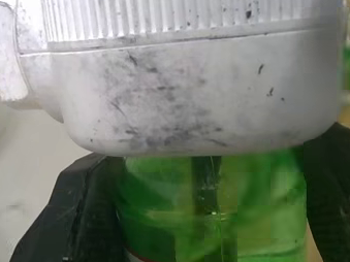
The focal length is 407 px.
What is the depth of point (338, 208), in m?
0.07
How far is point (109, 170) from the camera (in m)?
0.09
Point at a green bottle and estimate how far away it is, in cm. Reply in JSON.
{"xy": [212, 248], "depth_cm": 8.0}
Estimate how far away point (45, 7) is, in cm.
6.3
